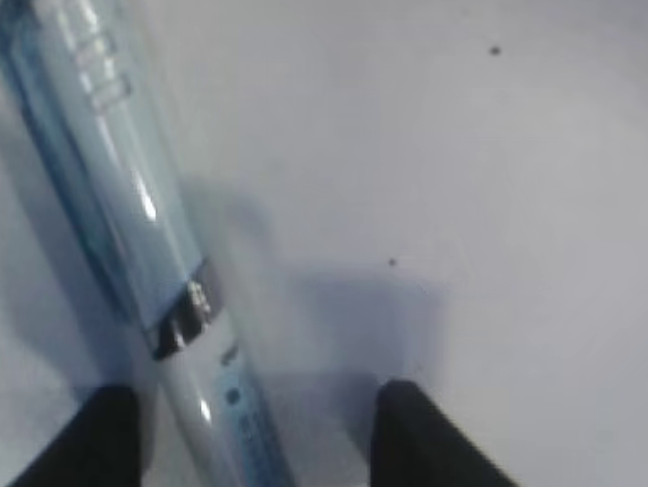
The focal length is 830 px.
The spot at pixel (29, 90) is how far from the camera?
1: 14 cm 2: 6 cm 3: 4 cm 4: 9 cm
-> 4
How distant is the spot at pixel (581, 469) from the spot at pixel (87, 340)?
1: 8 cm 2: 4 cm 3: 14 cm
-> 1
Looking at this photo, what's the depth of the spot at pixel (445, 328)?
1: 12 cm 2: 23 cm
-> 1
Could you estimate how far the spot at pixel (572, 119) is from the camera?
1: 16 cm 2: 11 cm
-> 2
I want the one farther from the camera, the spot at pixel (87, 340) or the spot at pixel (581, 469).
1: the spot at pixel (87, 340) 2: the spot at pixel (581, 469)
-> 2
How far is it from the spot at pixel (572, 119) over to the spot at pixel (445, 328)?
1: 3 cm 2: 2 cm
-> 1
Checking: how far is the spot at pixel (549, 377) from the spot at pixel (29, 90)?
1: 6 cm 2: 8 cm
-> 2
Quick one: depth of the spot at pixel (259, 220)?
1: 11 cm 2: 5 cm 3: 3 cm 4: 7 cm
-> 1
